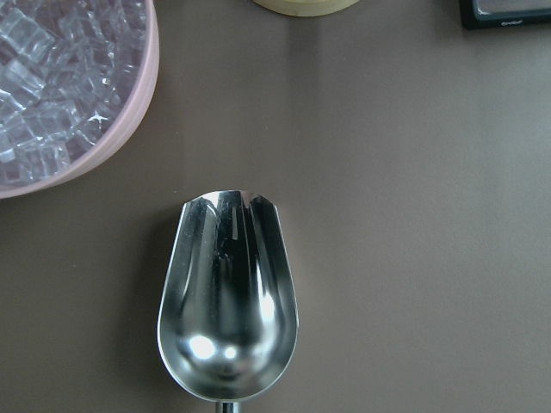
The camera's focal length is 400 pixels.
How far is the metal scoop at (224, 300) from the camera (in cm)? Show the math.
True size ≈ 11.1 cm
Opposite edges: (162, 294), (297, 308)
Size in the image = √((297 − 162)² + (308 − 294)²) = 136 px
Depth = focal length × true size / size in the image = 400 × 11.1 / 136 = 32.6 cm
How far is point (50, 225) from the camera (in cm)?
35.6
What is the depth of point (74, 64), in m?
0.313
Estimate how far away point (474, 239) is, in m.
0.354
